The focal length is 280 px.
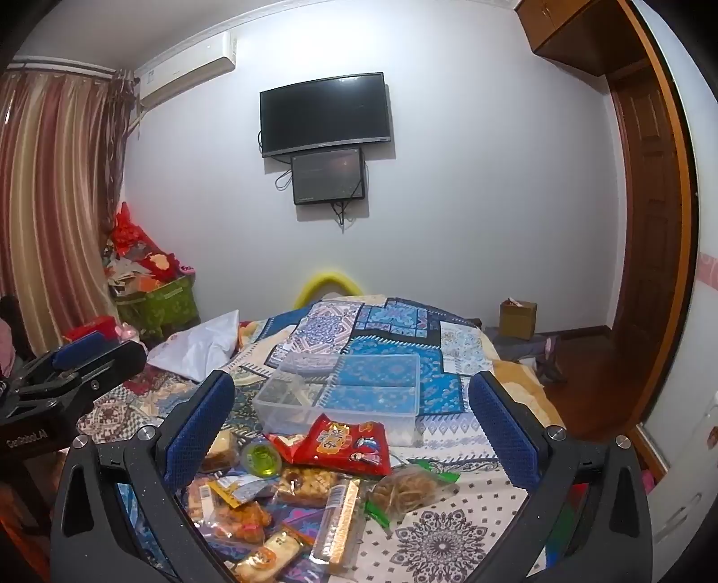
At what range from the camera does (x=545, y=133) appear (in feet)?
3.823

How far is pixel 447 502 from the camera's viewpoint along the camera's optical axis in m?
0.245

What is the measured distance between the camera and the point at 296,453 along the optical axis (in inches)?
12.17

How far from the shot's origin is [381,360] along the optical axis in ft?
1.703

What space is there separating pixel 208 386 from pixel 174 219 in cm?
200.7

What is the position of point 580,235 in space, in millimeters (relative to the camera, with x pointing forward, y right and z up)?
(1328, 1511, 407)

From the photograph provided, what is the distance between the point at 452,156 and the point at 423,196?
0.293 metres

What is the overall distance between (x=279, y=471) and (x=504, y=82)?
2014 millimetres

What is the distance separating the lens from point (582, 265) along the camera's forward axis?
1.387m

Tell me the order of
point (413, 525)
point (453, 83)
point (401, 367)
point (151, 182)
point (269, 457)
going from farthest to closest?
point (151, 182) > point (453, 83) > point (401, 367) > point (269, 457) > point (413, 525)

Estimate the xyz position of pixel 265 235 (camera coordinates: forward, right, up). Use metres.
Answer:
(1.589, -0.514, 0.372)

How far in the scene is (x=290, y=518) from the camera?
0.245 meters

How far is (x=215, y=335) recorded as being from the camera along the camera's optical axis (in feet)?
3.359

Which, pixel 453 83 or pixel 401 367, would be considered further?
pixel 453 83

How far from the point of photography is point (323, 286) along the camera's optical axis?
1625 millimetres

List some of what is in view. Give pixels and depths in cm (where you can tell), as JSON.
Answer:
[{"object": "red crisp bag", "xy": [345, 443], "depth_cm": 32.1}, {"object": "cardboard box", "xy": [518, 318], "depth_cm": 125.9}, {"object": "green jelly cup", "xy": [261, 457], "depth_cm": 32.0}, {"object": "clear plastic box", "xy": [382, 358]}, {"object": "long bar", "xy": [339, 520], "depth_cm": 21.3}]

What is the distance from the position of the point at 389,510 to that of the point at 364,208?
1440 mm

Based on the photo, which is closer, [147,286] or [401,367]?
[401,367]
